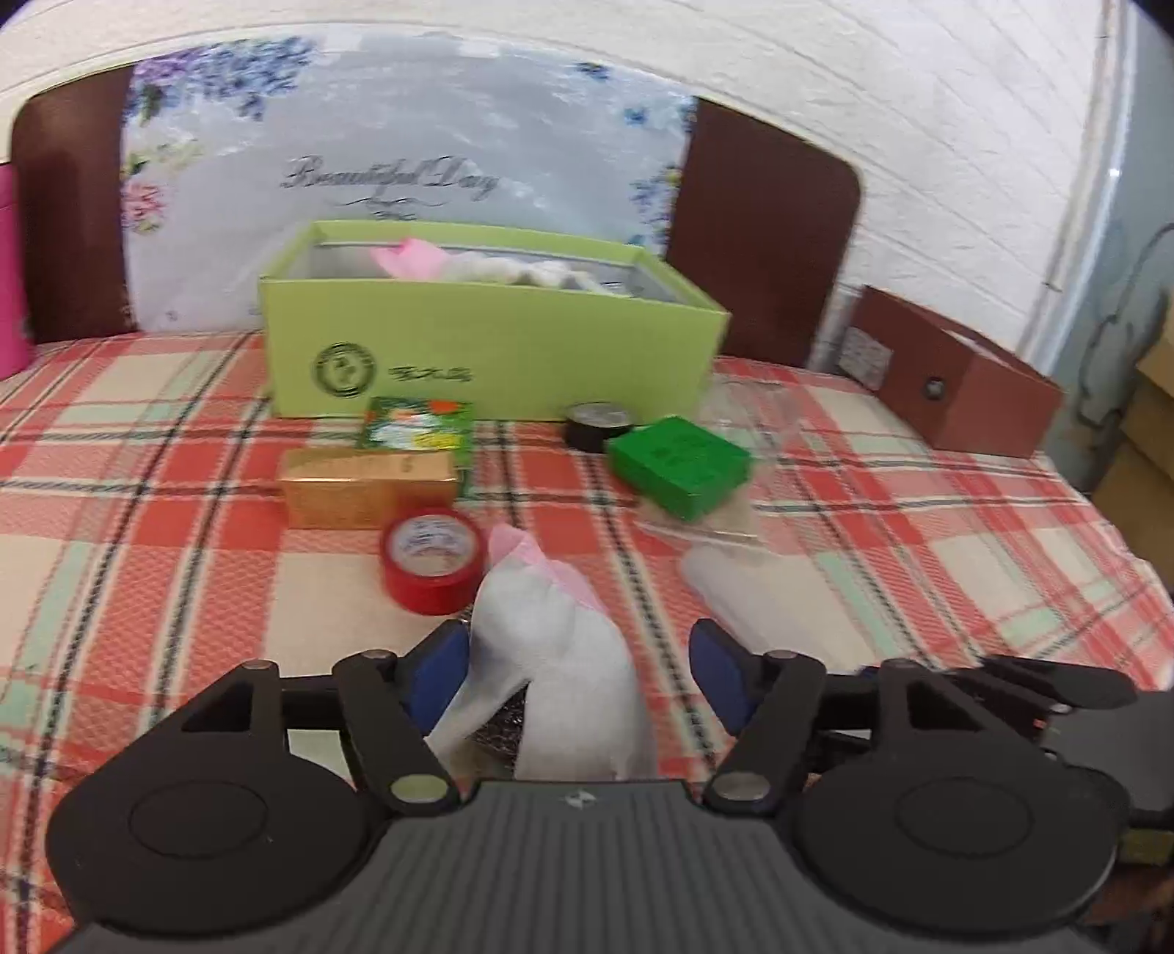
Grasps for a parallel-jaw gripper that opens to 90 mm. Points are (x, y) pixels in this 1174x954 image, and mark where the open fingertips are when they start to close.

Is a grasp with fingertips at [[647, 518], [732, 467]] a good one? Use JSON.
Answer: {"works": true}

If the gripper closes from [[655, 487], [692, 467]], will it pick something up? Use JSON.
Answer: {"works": false, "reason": "too_narrow"}

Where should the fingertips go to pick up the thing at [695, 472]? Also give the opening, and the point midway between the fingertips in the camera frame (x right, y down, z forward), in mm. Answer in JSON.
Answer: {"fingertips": [[583, 458], [711, 534]], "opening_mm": 85, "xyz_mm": [36, -1, 297]}

